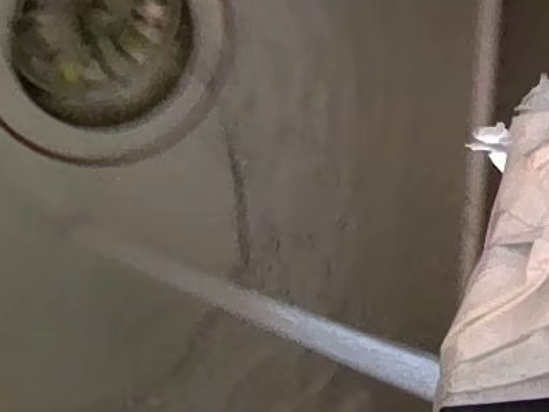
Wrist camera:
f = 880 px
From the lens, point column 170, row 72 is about 42 cm away.
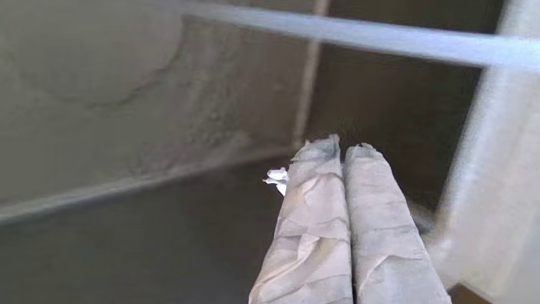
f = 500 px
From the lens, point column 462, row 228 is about 48 cm away.
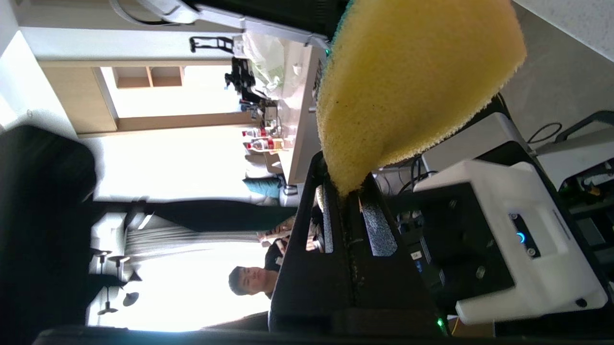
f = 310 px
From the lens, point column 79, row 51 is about 278 cm away.
